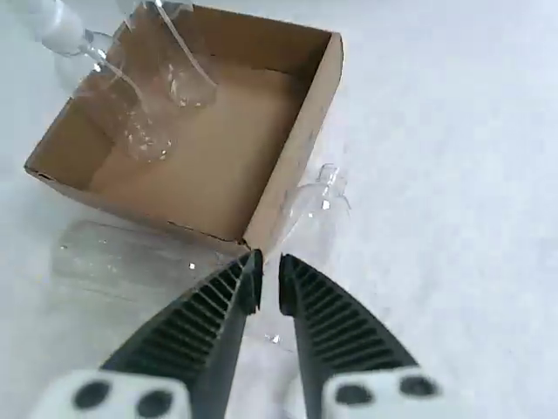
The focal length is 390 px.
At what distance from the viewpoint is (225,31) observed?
0.275 metres

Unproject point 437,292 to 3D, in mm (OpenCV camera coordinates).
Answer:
(90, 50, 237)

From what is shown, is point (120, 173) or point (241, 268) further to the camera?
point (120, 173)

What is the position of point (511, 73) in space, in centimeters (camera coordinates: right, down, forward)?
(16.7, -10.2, 29.6)

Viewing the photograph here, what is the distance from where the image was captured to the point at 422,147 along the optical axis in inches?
10.85

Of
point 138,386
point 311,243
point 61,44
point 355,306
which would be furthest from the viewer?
point 311,243

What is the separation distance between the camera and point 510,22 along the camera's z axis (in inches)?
12.39

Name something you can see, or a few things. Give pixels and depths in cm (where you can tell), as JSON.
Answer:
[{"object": "box", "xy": [296, 167], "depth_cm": 25.4}, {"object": "topless clear bottle", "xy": [316, 202]}]

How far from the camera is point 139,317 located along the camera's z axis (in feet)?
0.814

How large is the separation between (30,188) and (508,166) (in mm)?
342

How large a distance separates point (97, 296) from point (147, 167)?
0.312 ft

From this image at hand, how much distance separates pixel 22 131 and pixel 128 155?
0.101m

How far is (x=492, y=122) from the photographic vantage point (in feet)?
0.920

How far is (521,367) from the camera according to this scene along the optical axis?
21.8 centimetres

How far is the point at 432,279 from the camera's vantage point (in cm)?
24.1

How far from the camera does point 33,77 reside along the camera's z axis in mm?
339

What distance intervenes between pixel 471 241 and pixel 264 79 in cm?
18.8

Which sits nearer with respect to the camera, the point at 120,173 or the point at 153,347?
the point at 153,347
